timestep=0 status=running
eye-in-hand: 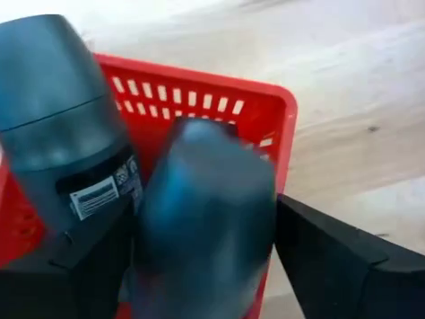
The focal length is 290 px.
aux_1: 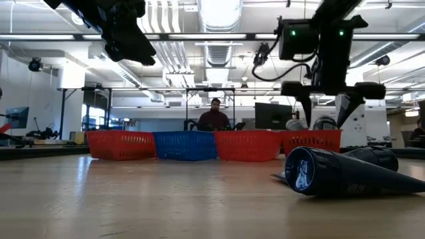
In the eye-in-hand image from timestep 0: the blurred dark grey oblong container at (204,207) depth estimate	8 centimeters
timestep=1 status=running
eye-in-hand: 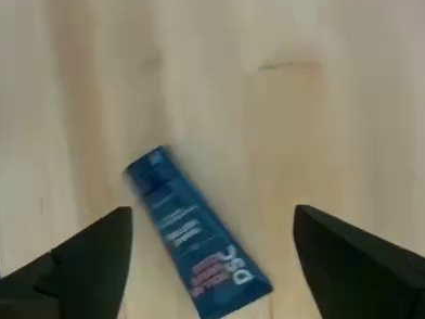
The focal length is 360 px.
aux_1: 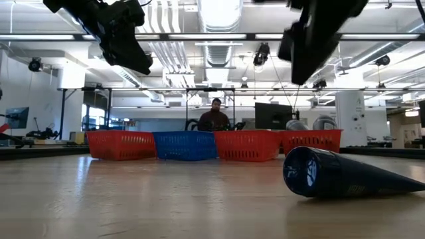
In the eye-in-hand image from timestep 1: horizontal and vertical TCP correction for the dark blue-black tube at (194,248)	left: 1 centimeter, down: 5 centimeters
